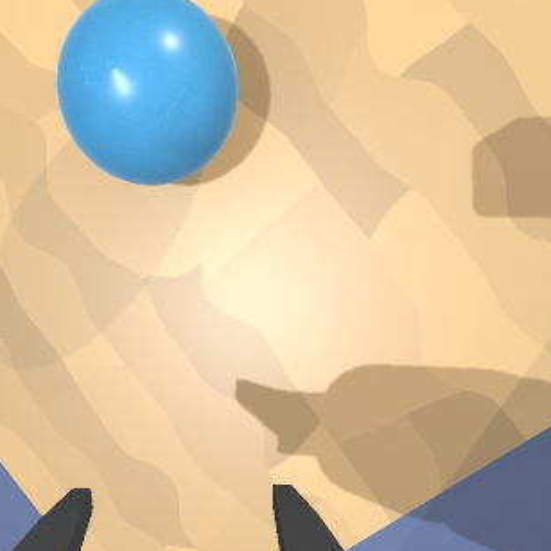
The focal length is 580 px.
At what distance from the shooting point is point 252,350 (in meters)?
0.217

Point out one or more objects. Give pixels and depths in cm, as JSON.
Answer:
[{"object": "ball", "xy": [148, 85], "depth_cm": 16.3}]

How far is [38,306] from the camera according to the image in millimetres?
230

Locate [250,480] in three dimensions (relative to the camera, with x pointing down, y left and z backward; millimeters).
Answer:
(81, 10, -219)

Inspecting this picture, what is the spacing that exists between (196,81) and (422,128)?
0.261ft

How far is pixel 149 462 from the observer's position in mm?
225

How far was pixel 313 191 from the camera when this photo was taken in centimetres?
21.2

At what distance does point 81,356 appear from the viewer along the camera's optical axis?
0.747ft

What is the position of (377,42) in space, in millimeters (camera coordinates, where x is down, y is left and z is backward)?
(-75, -32, -208)

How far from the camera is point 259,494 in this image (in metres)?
0.219

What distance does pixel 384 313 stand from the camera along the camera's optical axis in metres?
0.210

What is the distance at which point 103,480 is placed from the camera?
228 millimetres
